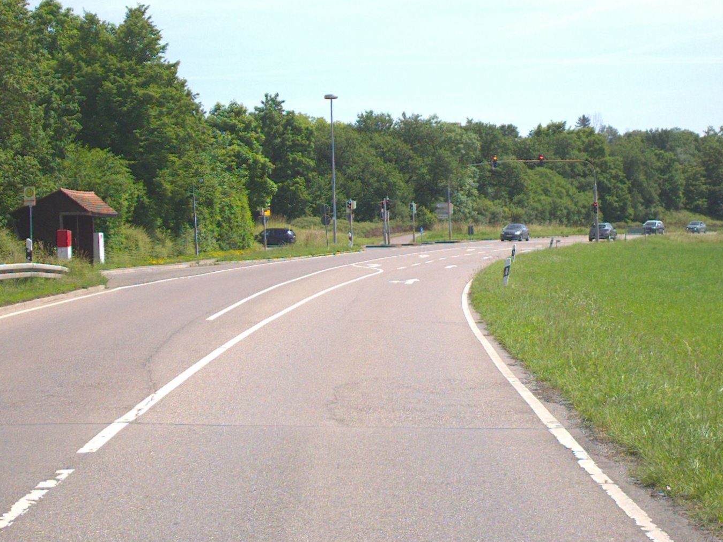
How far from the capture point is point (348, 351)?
23244 mm

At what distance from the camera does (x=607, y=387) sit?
54.2 ft

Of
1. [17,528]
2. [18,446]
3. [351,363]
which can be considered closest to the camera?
[17,528]

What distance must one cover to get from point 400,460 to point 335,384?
610cm

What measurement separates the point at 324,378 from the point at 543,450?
6.41 metres

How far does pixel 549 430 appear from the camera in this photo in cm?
1429

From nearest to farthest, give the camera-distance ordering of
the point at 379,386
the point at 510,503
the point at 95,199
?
1. the point at 510,503
2. the point at 379,386
3. the point at 95,199

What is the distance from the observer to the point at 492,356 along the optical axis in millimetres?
23089

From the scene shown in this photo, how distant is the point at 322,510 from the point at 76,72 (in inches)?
2748

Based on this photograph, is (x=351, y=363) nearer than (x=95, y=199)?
Yes

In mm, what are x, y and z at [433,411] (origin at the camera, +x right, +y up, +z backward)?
(618, -1197, -15724)

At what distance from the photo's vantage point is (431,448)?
13.0m

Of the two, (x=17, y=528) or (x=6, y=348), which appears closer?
(x=17, y=528)

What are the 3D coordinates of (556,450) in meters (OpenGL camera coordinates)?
(1.38, -1.26, -12.99)

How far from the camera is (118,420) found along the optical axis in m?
14.5

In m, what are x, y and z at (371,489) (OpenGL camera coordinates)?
(0.06, -1.27, -10.75)

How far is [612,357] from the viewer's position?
2013cm

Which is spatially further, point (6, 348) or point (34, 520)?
point (6, 348)

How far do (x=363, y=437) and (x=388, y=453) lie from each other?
1.04 meters

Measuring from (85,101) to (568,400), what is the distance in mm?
62940

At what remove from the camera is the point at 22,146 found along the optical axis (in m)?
68.7

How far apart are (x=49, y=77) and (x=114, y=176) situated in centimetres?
532

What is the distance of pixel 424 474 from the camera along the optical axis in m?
11.5
